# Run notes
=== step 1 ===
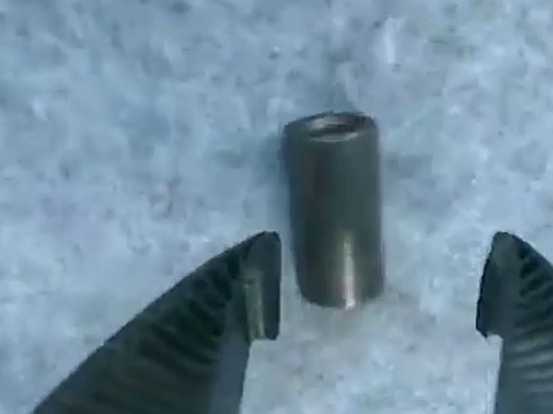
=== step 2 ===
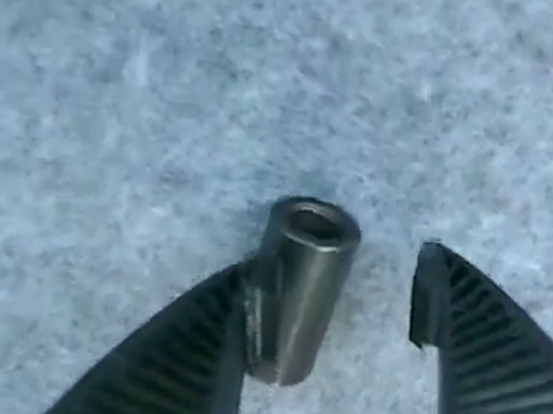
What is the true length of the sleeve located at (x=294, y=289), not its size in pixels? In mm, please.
34
